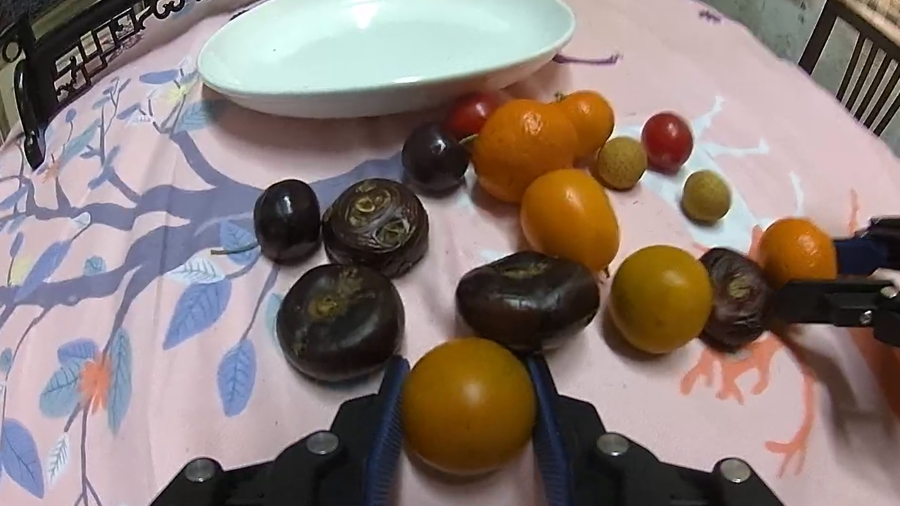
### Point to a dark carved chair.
(148,13)

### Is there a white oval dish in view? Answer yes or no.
Yes.

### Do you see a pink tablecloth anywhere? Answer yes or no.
Yes.

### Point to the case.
This photo doesn't show any case.

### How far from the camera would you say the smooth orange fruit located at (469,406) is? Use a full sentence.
The smooth orange fruit located at (469,406) lies at roughly 9.3 centimeters from the camera.

